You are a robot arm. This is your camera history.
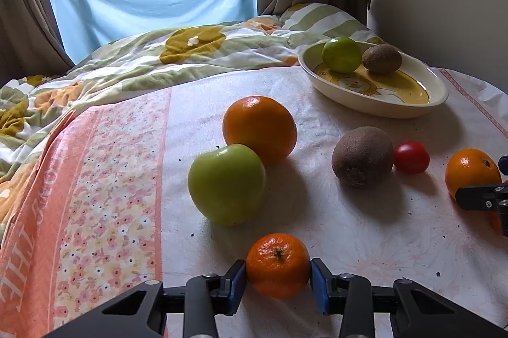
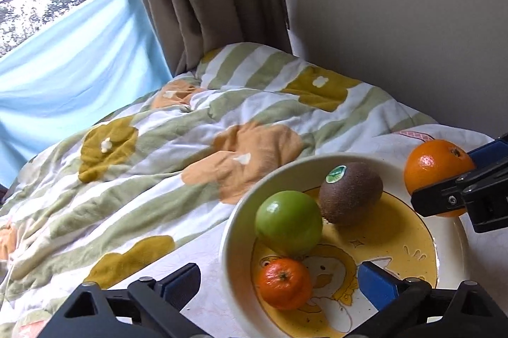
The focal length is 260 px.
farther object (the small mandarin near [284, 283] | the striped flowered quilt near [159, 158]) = striped flowered quilt
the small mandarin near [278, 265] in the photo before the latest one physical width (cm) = 3.4
